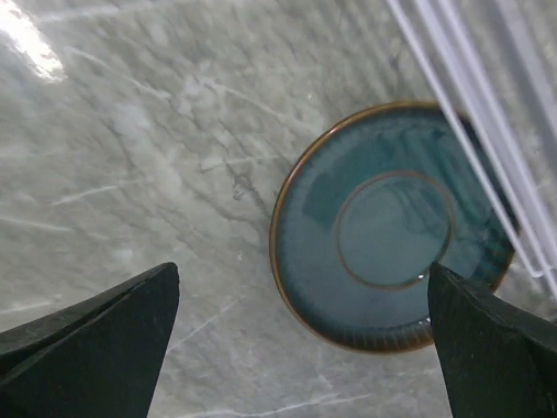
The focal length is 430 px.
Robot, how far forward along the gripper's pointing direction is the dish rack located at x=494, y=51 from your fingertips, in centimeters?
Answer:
Approx. 13.1 cm.
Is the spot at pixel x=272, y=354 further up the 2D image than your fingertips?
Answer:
Nope.
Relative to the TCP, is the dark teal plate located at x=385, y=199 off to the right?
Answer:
Yep
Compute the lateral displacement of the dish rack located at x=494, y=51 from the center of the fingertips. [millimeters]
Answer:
Around 98 mm to the right.
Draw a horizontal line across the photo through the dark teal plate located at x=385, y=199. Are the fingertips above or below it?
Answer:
The fingertips appear below the dark teal plate located at x=385, y=199 in the photo.
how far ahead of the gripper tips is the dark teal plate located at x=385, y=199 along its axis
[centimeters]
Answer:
The dark teal plate located at x=385, y=199 is 7.6 cm ahead.
